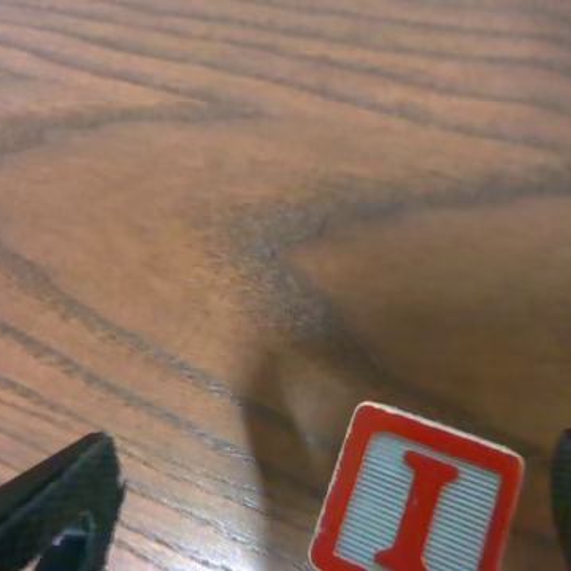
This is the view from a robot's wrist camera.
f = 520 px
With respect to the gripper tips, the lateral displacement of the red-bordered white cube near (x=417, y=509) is 15 millimetres to the right.
